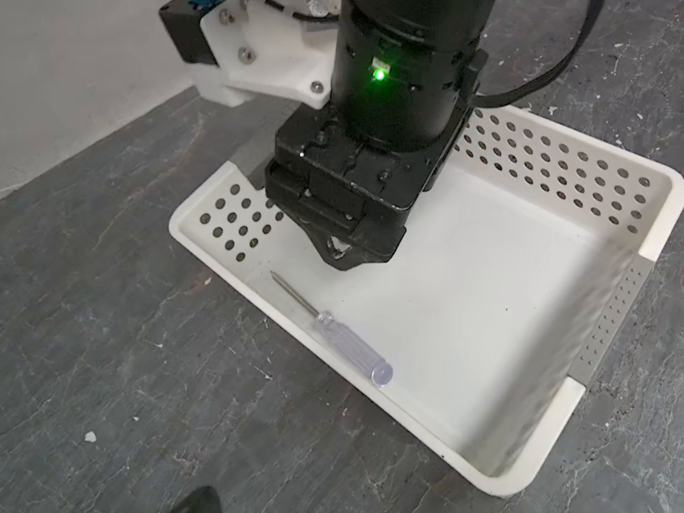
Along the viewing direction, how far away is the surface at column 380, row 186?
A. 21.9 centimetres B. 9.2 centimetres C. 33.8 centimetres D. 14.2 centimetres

A

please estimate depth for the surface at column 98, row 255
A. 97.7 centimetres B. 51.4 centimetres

B

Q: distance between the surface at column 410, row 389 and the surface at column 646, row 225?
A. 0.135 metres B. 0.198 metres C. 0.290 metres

B

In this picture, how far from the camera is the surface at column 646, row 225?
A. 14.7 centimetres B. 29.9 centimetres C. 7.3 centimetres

B

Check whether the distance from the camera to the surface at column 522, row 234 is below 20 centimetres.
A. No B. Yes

A

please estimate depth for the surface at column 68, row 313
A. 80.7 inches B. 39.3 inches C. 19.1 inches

C

